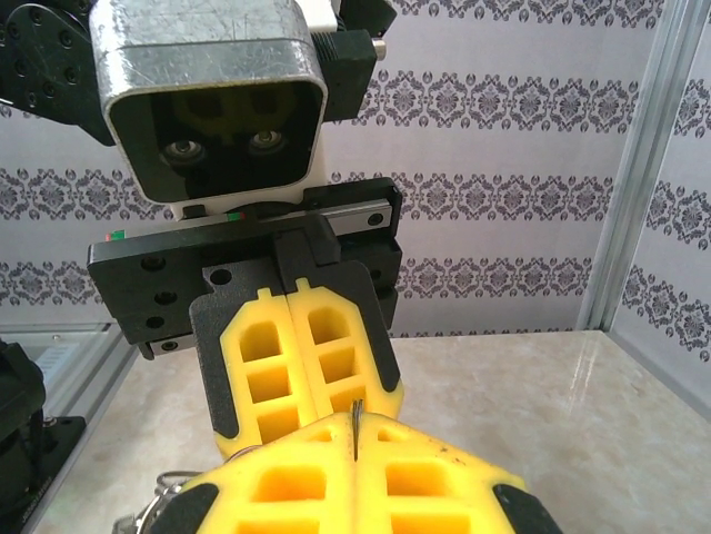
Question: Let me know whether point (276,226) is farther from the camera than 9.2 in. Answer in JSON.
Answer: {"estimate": false}

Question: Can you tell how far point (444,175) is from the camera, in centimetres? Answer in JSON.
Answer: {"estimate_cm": 64.1}

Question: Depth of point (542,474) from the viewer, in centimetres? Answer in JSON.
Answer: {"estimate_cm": 43.6}

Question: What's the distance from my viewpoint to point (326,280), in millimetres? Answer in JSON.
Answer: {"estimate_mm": 128}

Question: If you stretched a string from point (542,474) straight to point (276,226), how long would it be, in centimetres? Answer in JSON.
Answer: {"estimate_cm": 42.7}

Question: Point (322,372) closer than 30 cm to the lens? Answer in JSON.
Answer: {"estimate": true}

